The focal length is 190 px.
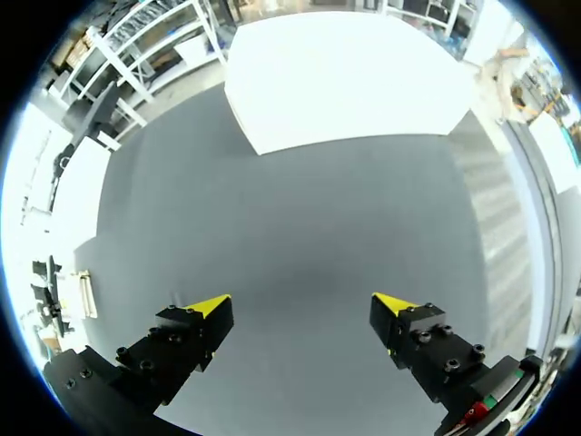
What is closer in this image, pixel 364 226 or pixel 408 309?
pixel 408 309

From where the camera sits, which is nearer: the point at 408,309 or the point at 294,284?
the point at 408,309

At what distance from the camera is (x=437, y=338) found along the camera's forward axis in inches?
2.01

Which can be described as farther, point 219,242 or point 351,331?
point 219,242

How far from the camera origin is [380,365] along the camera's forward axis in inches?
8.11

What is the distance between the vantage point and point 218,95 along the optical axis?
357 mm

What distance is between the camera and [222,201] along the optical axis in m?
0.288

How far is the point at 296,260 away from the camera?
25.6cm

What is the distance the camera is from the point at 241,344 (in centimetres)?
23.5

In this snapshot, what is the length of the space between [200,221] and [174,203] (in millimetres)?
77

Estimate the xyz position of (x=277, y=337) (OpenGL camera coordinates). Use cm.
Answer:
(-3.2, -15.5, -23.4)

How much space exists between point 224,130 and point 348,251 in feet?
1.032

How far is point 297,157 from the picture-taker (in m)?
0.290

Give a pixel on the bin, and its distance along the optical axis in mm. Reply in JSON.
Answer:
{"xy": [345, 76], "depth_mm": 172}

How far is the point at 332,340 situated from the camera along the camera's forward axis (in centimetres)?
22.5

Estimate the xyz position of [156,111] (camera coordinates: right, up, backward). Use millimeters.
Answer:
(-1679, 1331, -1468)

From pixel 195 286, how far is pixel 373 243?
0.904 feet
